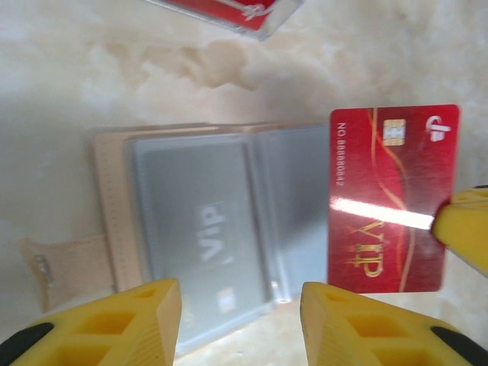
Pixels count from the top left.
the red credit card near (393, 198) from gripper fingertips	8 centimeters
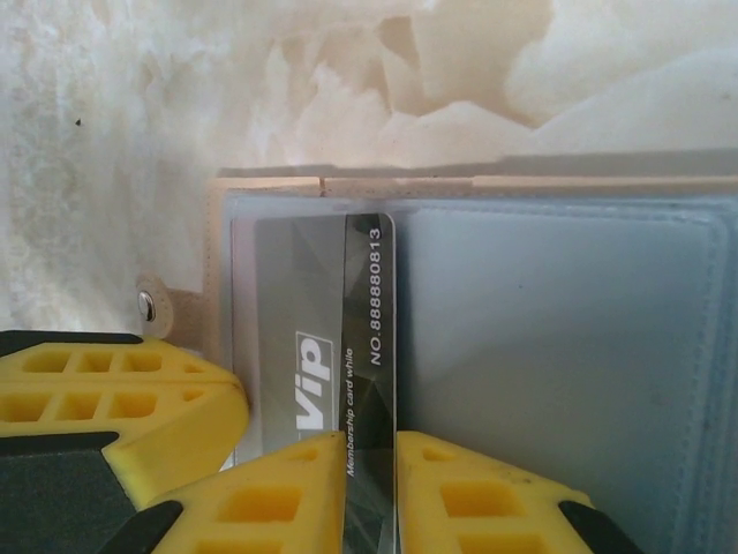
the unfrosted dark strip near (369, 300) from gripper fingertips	3 centimeters
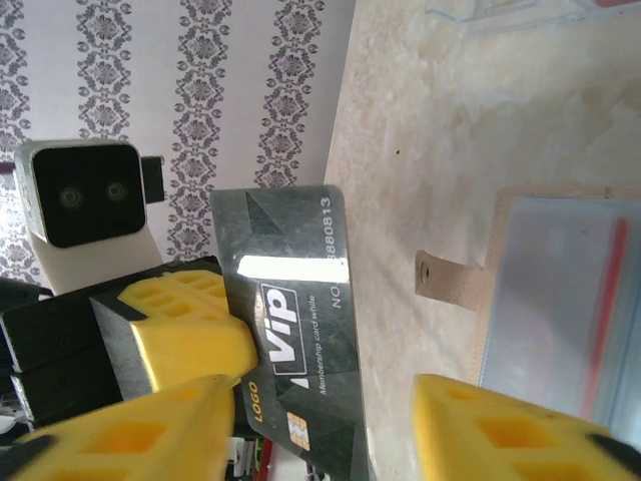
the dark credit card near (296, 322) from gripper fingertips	2 centimeters
